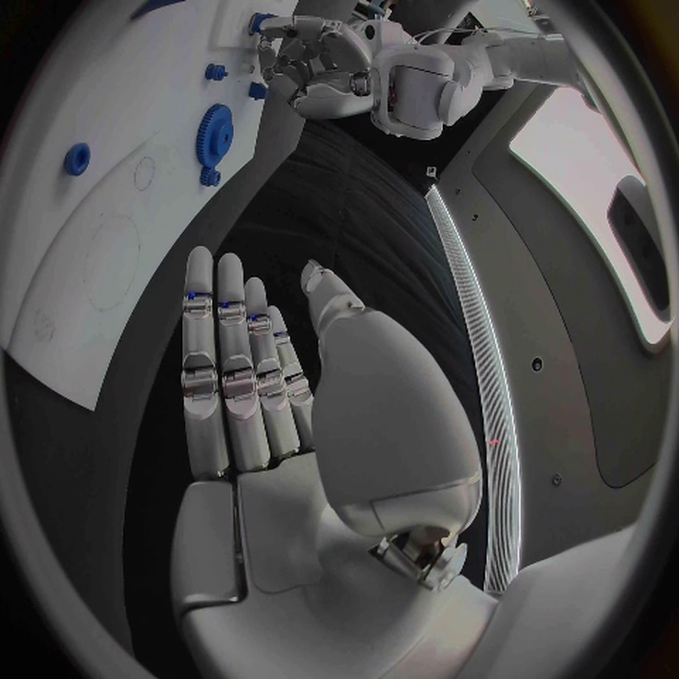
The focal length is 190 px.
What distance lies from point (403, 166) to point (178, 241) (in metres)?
2.93

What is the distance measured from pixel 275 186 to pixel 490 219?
185.8 centimetres

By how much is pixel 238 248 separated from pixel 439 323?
1.15 meters

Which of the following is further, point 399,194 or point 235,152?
point 399,194

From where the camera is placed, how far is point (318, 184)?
38.50 inches

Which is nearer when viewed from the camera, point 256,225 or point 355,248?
point 256,225

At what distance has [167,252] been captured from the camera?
163 mm

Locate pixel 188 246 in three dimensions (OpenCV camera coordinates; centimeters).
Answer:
(-20.3, -10.4, 20.9)

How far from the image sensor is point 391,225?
125.6cm

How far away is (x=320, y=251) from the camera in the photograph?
2.516 ft

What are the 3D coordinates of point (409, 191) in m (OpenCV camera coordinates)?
(0.951, -1.491, 2.022)

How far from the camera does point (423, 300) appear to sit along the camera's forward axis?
43.28 inches

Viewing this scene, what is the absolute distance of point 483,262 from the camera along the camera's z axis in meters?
1.35

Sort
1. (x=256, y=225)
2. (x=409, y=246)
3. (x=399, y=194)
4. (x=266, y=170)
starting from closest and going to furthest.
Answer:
1. (x=266, y=170)
2. (x=256, y=225)
3. (x=409, y=246)
4. (x=399, y=194)

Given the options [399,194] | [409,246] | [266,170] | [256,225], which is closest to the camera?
[266,170]

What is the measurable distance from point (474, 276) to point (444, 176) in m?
1.54

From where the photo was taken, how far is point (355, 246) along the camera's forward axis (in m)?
0.91

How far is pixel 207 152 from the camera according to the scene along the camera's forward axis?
0.456 ft

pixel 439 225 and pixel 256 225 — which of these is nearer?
pixel 256 225

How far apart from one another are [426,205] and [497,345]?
188.9 centimetres

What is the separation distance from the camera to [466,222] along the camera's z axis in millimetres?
1598

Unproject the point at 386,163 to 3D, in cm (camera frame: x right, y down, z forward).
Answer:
(70.8, -188.9, 208.7)

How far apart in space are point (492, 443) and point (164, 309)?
62.01 inches
